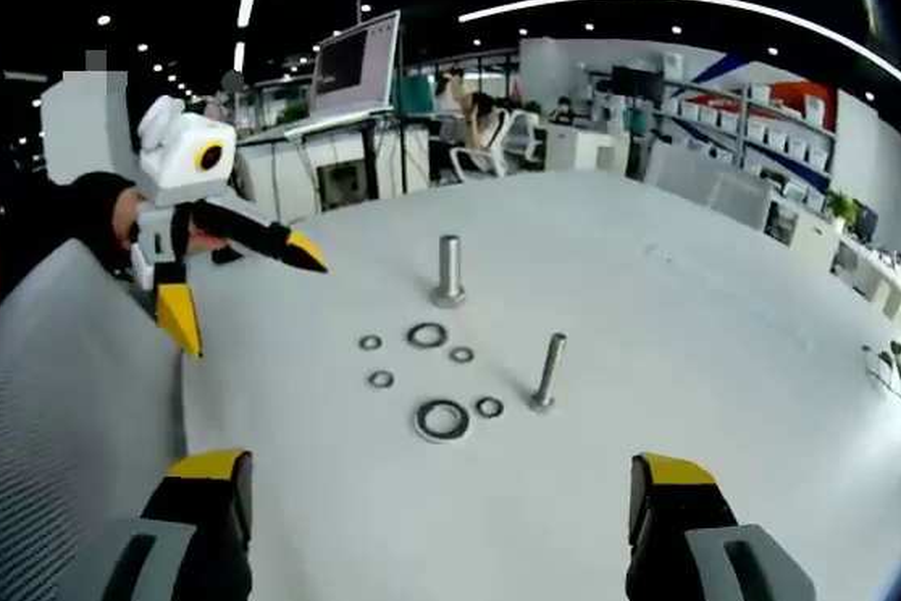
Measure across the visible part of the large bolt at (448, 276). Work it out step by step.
Real span ≈ 6.7 cm
Edge pixels: (448, 235), (448, 307)
Apparent span = 307 - 235 = 72 px
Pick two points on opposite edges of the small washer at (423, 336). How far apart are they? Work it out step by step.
Real span ≈ 3.4 cm
Edge pixels: (407, 336), (448, 336)
Apparent span = 448 - 407 = 41 px
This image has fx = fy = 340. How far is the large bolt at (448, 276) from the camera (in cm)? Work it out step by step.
Depth = focal length × real span / apparent span = 340 × 6.7 / 72 = 31.6 cm
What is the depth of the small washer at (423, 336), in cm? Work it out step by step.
Depth = focal length × real span / apparent span = 340 × 3.4 / 41 = 28.2 cm
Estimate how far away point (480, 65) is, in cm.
367.5
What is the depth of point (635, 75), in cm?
241.1
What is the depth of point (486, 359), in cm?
26.1
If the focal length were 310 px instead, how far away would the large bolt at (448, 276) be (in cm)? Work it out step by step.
Depth = focal length × real span / apparent span = 310 × 6.7 / 72 = 28.8 cm
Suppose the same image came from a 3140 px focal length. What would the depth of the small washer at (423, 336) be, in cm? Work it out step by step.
Depth = focal length × real span / apparent span = 3140 × 3.4 / 41 = 260.4 cm
